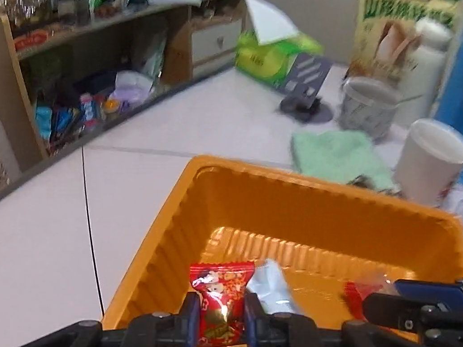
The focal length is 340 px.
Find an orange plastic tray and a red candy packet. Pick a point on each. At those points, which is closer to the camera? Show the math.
Orange plastic tray: at (161, 222), depth ≈ 25.7 cm
Red candy packet: at (219, 298), depth ≈ 15.2 cm
Compare the depths: 15.2 < 25.7
Closer: red candy packet
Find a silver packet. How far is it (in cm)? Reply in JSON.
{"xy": [271, 287], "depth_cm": 26.2}
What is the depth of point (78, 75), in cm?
111.5
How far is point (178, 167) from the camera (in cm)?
40.6
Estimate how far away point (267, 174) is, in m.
0.299
